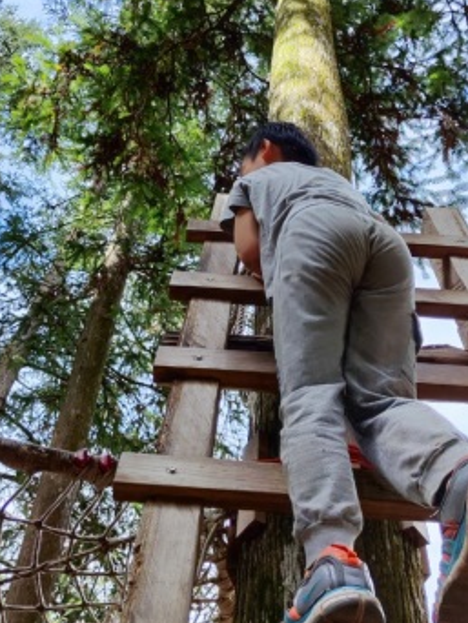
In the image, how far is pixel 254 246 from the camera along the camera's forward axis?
8.30 ft

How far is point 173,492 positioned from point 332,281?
673 mm

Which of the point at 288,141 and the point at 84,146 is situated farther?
the point at 84,146

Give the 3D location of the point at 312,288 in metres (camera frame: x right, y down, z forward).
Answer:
(0.21, -0.06, 2.01)

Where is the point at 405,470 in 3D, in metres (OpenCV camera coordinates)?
(0.37, 0.34, 1.71)

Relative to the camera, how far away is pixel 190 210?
27.5 feet

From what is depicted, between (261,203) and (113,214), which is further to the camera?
(113,214)

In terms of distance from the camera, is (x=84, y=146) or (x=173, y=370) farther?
(x=84, y=146)

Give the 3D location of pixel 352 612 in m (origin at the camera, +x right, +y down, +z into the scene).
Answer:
(0.21, 0.53, 1.43)

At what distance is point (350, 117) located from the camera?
22.2 ft

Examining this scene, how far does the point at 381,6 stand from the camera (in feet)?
25.8

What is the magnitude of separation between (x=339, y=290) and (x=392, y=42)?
19.4 ft

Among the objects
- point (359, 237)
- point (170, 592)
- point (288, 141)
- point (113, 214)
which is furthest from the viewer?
point (113, 214)

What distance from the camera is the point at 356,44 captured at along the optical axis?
276 inches

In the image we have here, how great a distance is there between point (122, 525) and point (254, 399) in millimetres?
6798

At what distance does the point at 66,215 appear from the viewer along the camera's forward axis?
11.1 m

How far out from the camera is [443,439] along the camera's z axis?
1.66 m

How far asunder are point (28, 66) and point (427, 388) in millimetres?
6071

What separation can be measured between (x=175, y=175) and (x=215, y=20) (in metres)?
1.57

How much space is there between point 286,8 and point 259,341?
304 centimetres

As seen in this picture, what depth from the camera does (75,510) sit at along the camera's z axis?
8.26 metres

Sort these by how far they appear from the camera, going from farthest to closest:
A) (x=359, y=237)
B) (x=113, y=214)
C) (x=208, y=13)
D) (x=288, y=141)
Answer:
(x=113, y=214) > (x=208, y=13) > (x=288, y=141) > (x=359, y=237)

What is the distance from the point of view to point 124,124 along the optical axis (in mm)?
6731
